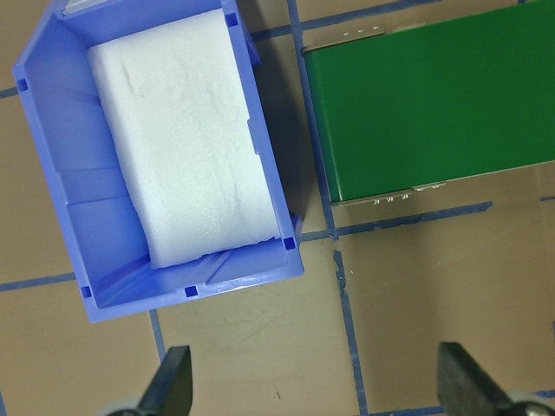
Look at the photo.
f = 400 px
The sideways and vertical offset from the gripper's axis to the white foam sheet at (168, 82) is 13.6 cm to the left and 16.3 cm up.
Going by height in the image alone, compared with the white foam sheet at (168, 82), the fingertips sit lower.
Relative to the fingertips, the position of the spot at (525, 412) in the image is lower.
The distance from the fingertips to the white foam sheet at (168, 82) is 36.6 cm.
